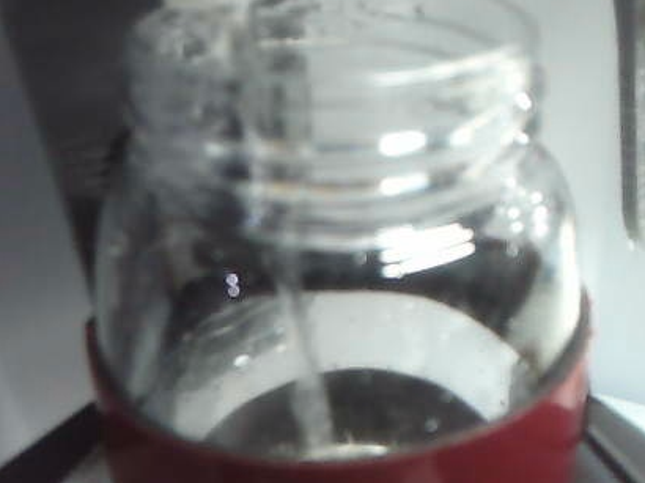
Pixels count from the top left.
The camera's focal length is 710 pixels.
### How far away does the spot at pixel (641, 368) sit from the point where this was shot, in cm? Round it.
26 centimetres

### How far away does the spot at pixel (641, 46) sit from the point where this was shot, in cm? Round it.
15 centimetres

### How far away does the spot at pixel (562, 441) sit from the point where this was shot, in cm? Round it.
6 centimetres

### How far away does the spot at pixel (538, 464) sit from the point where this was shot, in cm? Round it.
6 centimetres

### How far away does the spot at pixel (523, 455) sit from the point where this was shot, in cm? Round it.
6 centimetres

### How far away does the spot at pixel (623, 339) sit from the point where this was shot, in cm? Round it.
25 centimetres

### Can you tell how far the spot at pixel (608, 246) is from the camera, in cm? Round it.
23 centimetres

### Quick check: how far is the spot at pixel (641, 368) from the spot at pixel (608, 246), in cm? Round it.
6 centimetres

